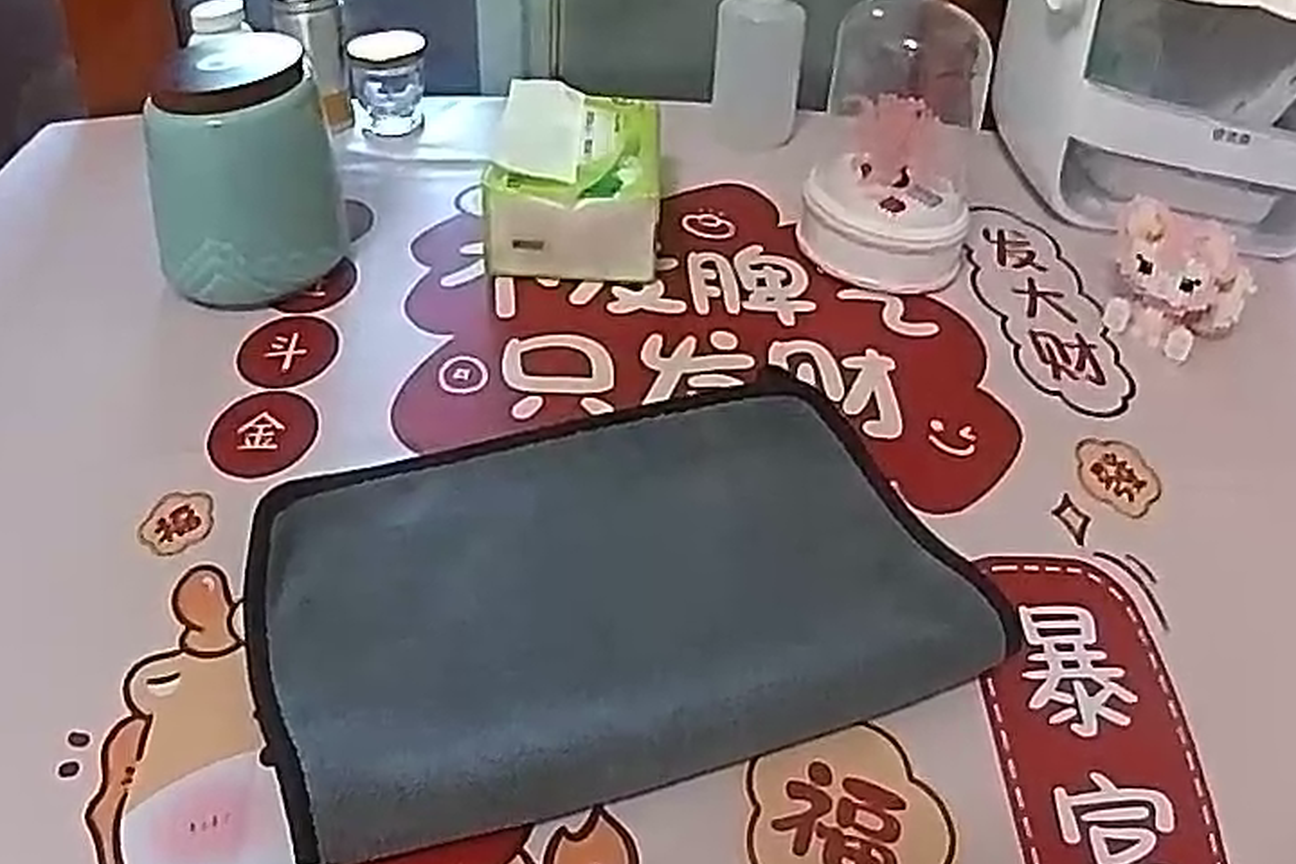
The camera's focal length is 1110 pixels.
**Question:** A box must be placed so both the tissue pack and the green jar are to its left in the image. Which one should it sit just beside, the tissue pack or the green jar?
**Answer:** the tissue pack

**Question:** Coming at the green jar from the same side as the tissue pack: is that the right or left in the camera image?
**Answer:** right

